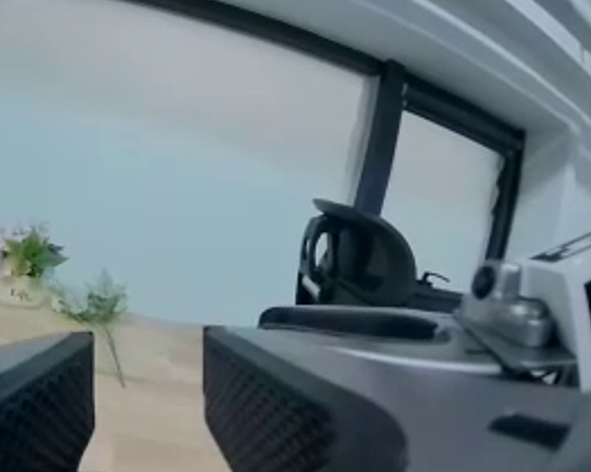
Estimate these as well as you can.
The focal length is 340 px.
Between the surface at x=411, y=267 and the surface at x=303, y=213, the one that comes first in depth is the surface at x=411, y=267.
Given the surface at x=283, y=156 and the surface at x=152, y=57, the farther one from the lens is the surface at x=283, y=156.
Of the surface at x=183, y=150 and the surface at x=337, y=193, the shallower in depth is the surface at x=183, y=150.
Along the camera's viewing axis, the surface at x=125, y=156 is 1038 mm out.
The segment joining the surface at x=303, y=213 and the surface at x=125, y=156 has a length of 704 mm.
